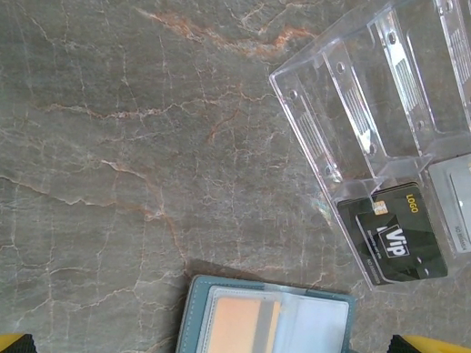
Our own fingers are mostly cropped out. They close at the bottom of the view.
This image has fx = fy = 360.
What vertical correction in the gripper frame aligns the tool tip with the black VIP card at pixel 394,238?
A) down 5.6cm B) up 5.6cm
A
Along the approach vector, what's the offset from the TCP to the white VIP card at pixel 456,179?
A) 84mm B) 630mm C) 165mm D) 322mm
C
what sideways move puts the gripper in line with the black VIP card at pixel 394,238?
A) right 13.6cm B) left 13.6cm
A
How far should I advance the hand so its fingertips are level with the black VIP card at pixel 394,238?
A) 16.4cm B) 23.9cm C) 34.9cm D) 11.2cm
A
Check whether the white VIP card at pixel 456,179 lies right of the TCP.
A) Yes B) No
A
